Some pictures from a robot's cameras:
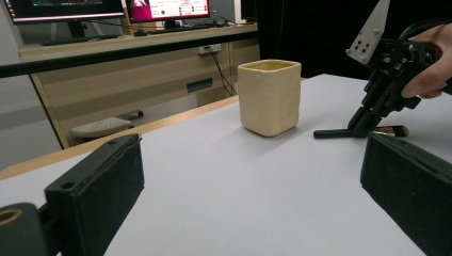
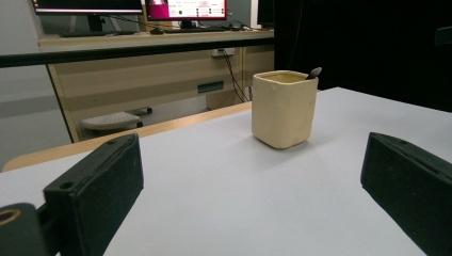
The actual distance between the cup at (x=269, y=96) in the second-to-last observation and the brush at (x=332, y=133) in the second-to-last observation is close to one hundred nineteen millimetres.
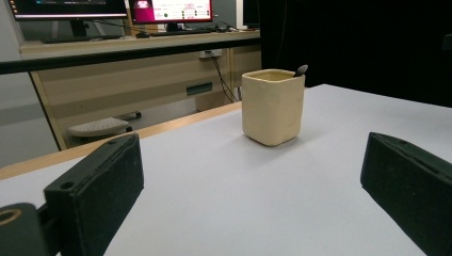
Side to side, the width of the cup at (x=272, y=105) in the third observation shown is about ninety-six millimetres.
